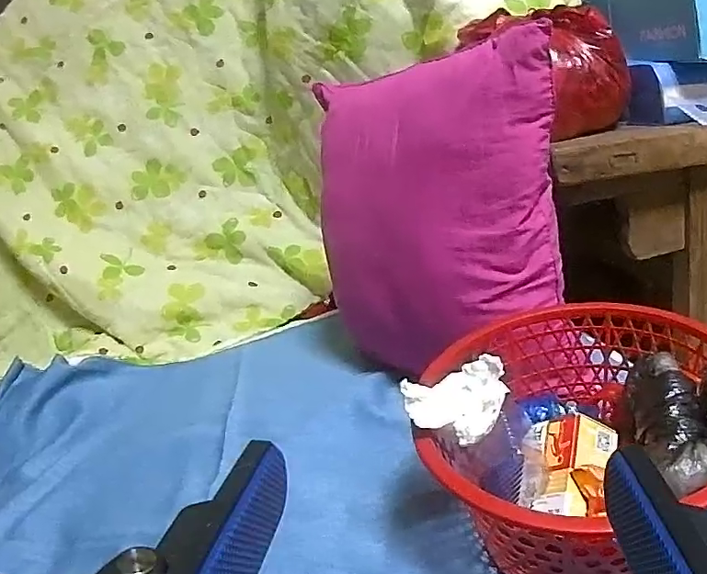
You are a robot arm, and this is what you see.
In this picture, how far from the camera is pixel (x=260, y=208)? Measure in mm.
around 1201 mm
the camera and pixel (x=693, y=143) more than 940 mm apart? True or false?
false
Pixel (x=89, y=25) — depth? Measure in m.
around 1.140 m
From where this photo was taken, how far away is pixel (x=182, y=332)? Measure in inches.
around 43.5 in
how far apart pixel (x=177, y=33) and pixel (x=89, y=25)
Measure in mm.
around 235 mm
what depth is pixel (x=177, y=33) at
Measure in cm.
around 116.2 cm
